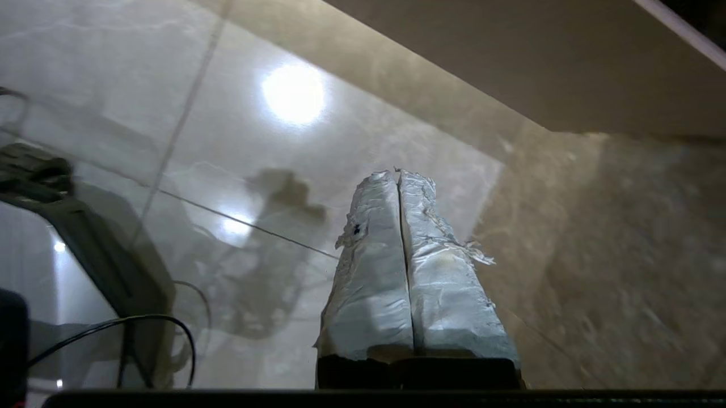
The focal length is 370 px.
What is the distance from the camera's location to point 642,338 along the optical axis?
0.367 metres

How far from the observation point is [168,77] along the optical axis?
1.908 feet

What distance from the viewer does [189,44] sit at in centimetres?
57.8

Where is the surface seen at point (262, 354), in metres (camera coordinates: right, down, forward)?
(-0.202, 0.295, 0.716)

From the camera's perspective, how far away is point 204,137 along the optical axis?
61.1 cm

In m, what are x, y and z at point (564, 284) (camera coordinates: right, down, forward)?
(0.268, 0.106, 0.485)

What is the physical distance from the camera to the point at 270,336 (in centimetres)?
71.0

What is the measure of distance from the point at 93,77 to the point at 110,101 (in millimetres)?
41

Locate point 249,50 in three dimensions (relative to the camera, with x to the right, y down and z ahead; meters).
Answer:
(-0.189, -0.254, 0.597)

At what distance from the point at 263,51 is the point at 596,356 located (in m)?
0.635

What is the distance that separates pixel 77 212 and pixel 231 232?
253 mm

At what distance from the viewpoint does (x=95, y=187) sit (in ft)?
1.960

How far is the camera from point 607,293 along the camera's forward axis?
1.384ft

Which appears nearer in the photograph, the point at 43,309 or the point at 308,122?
the point at 43,309

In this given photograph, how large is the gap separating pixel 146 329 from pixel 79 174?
29.6 centimetres

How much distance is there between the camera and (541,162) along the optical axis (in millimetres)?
619

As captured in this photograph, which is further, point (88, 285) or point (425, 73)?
point (425, 73)

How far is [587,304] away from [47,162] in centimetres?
75.4

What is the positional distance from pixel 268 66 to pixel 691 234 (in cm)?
60.6

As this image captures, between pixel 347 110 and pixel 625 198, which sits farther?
pixel 347 110

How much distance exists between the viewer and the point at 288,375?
0.736 meters
